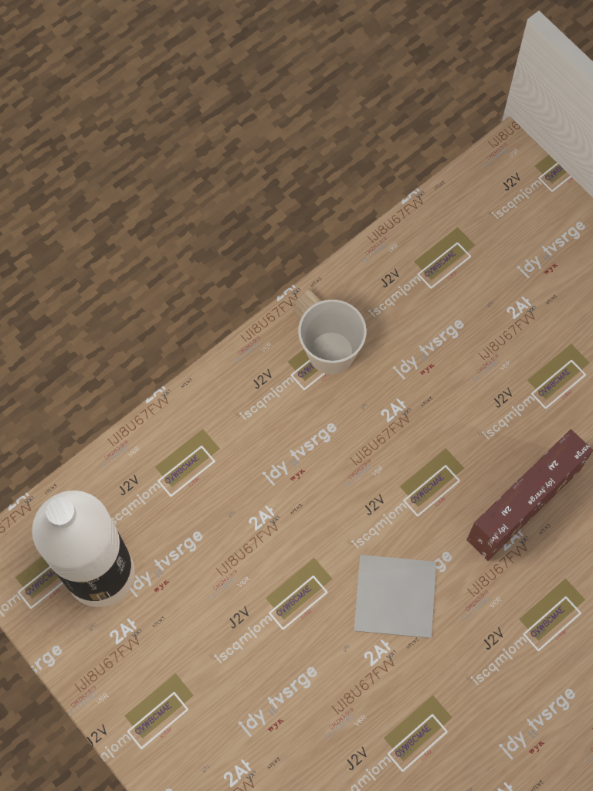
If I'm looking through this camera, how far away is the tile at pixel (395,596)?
1.80 m.
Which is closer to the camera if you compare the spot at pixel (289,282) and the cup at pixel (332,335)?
The cup at pixel (332,335).
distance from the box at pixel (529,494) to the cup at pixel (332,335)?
0.35 m.
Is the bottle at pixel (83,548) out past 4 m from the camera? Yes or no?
No.
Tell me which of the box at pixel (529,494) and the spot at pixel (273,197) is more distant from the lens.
The spot at pixel (273,197).
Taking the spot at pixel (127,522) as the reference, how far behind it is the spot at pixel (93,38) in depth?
1.32 m.
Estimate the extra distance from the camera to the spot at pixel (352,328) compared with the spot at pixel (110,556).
0.25 m.
